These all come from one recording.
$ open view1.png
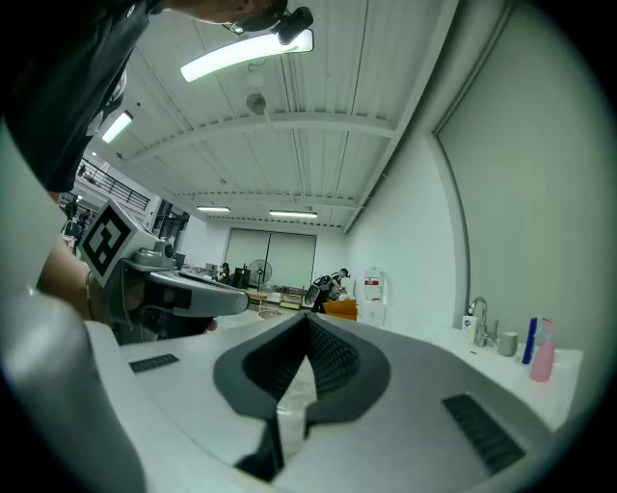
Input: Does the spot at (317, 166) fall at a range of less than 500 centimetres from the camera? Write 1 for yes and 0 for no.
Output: 1
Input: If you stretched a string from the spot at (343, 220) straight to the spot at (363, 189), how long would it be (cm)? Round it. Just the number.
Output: 167
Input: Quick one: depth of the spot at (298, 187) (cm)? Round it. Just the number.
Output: 281
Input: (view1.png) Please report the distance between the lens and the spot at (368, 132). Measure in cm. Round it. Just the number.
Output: 129
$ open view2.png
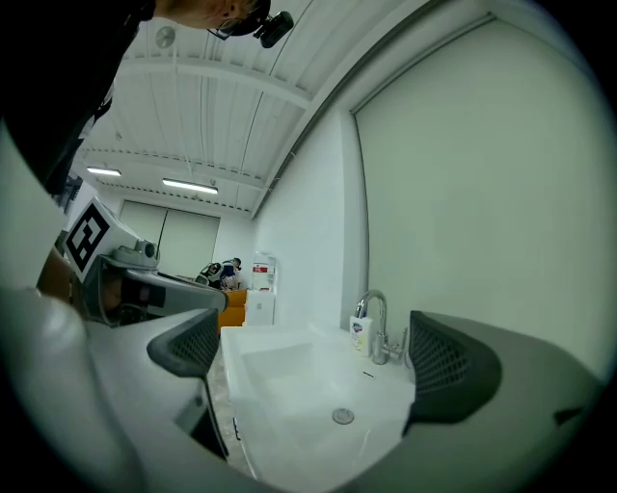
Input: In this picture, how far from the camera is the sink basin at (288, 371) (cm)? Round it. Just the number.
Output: 43
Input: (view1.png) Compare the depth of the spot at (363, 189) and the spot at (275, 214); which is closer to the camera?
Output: spot at (363, 189)
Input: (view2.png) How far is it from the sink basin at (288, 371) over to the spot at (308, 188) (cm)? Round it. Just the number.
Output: 124
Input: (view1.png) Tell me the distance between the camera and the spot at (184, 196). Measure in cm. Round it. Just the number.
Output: 327
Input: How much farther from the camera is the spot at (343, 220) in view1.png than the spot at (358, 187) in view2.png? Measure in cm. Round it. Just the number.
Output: 329
